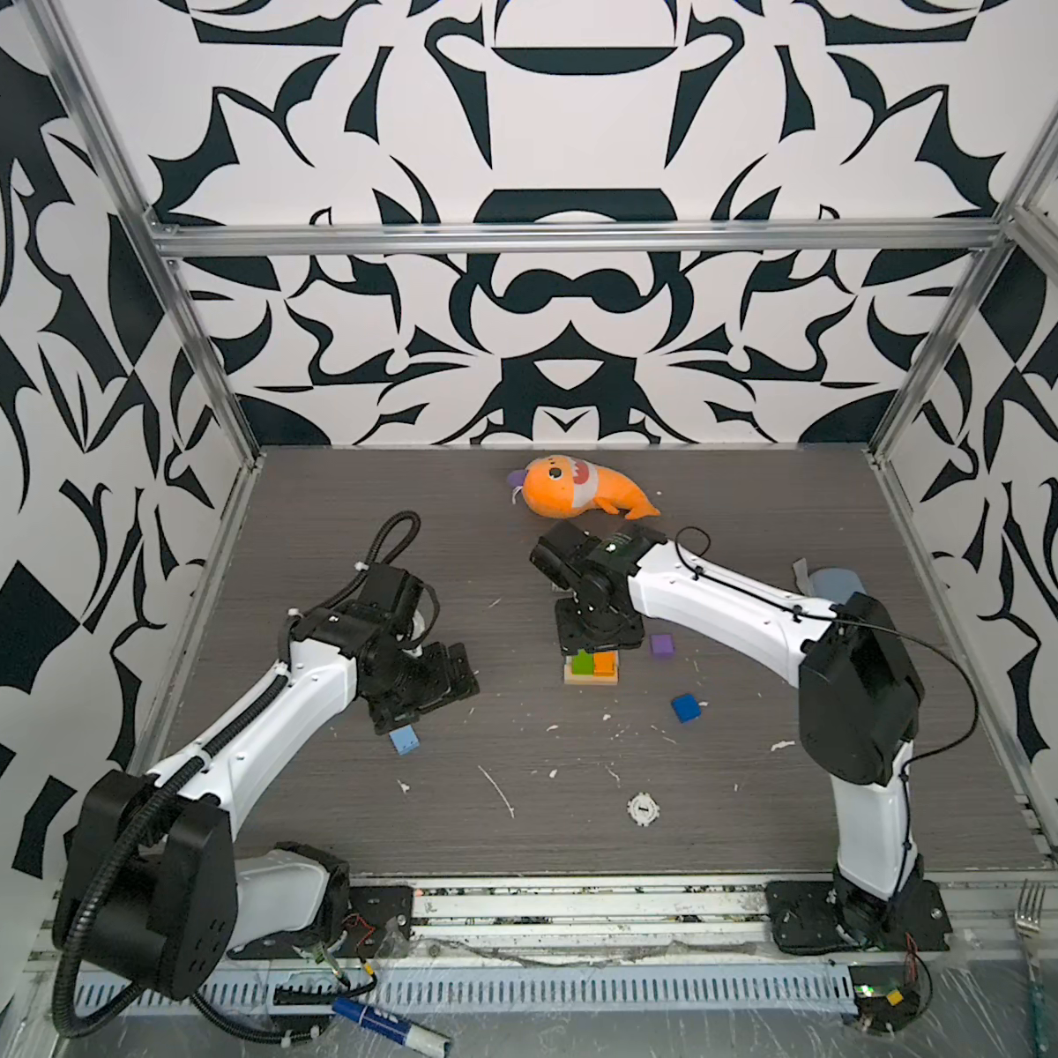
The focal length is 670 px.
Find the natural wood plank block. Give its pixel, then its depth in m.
(571, 678), 0.935 m
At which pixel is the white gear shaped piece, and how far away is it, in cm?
(644, 809), 83.1 cm
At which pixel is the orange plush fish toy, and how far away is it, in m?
(561, 495), 1.065 m
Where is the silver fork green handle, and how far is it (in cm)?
(1027, 919), 74.9 cm
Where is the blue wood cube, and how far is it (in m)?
(687, 708), 0.920 m
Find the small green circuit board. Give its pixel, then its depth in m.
(884, 1002), 0.711 m
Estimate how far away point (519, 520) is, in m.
1.116
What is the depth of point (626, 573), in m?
0.627
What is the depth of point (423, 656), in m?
0.775
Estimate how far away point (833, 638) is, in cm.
53.6
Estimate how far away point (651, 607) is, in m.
0.632
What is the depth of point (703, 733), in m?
0.907
